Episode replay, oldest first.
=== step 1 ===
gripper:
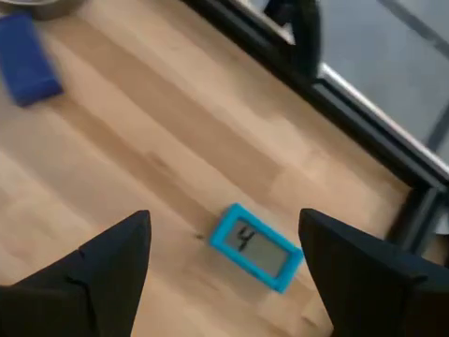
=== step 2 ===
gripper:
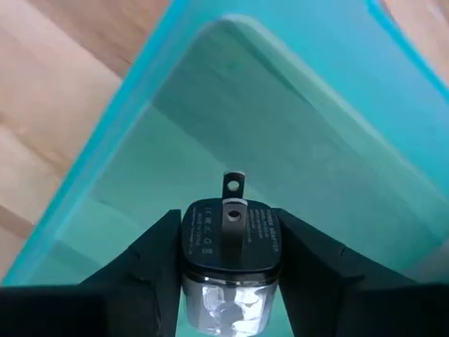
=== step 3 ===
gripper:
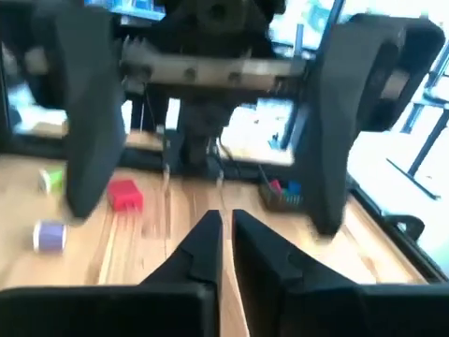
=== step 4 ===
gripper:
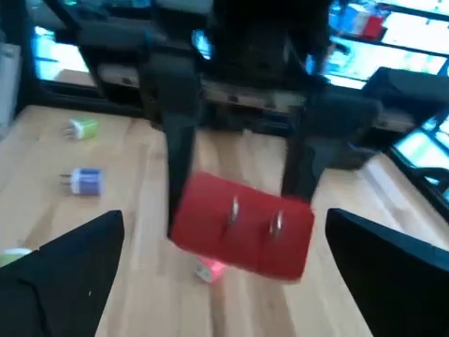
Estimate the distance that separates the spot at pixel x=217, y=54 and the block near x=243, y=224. About 0.095 m.
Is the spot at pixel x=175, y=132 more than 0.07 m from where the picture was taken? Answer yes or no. Yes.
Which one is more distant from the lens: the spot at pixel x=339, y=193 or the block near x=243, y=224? The spot at pixel x=339, y=193.
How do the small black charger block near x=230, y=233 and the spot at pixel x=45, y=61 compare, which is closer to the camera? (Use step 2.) The small black charger block near x=230, y=233.
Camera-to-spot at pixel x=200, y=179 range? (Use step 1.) About 0.225 m.
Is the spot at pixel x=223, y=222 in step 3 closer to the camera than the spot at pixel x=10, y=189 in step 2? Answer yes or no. Yes.
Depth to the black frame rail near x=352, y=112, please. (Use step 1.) About 0.248 m.
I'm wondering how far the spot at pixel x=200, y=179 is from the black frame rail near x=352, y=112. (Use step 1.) About 0.132 m.
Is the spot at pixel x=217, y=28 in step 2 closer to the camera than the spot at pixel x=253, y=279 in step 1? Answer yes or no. Yes.
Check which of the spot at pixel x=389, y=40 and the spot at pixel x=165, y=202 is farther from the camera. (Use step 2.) The spot at pixel x=165, y=202.
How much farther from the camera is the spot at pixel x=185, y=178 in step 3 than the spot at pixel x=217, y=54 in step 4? 0.451 m.
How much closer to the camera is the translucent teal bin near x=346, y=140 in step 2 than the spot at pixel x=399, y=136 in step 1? 0.113 m.
